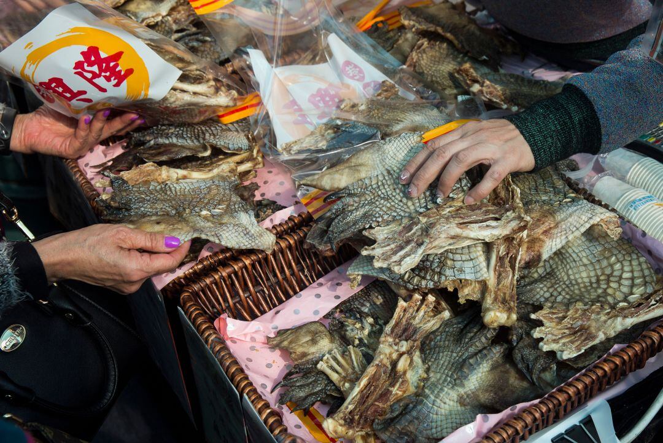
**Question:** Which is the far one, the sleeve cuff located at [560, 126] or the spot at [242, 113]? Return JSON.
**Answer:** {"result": "spot at [242, 113]"}

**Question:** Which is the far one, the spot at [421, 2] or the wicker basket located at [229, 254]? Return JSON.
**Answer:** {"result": "spot at [421, 2]"}

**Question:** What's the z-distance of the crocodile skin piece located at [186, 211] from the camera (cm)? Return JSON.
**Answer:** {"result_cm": 90.8}

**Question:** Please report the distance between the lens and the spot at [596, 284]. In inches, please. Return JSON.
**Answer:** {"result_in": 31.9}

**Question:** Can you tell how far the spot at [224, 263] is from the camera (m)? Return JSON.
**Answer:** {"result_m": 0.903}

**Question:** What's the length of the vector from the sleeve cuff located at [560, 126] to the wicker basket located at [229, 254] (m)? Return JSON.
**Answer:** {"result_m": 0.400}

